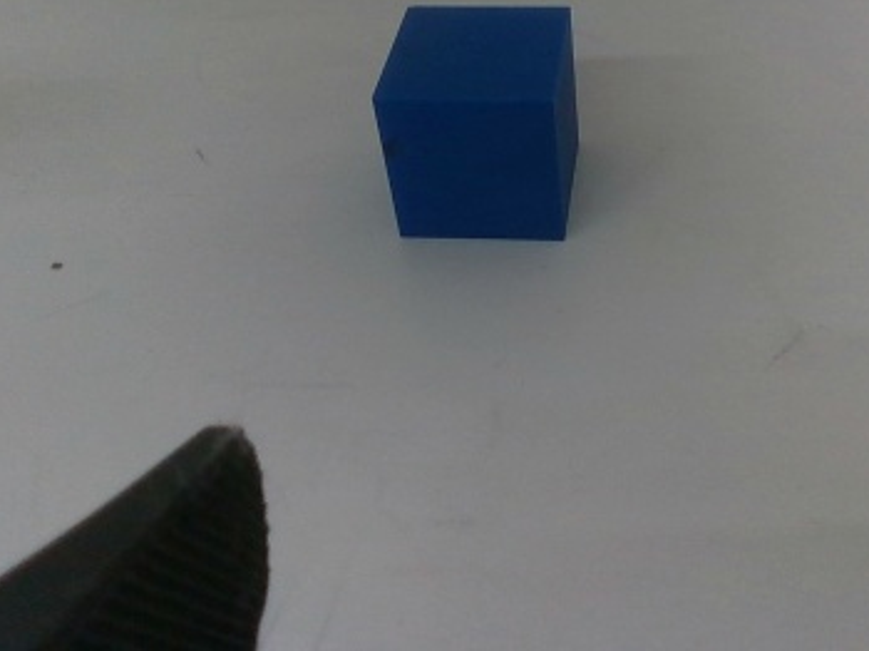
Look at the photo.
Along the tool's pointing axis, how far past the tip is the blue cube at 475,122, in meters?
About 0.200 meters, forward only.
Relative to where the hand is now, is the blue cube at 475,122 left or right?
left
